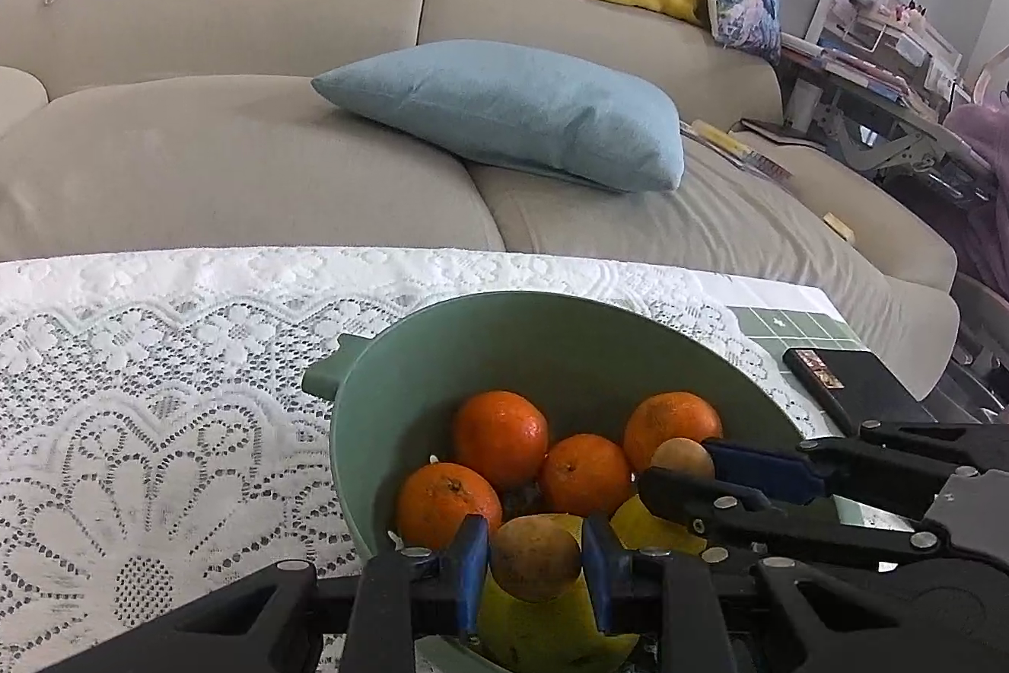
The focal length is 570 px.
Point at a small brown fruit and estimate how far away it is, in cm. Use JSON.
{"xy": [536, 554], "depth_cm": 14.0}
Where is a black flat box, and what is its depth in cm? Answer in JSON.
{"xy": [838, 381], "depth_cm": 44.3}
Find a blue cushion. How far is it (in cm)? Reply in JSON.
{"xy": [516, 110], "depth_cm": 58.0}
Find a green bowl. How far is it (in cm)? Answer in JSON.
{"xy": [507, 301], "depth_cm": 25.7}
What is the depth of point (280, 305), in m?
0.341
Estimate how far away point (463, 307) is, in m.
0.243
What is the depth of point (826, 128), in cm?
138.4
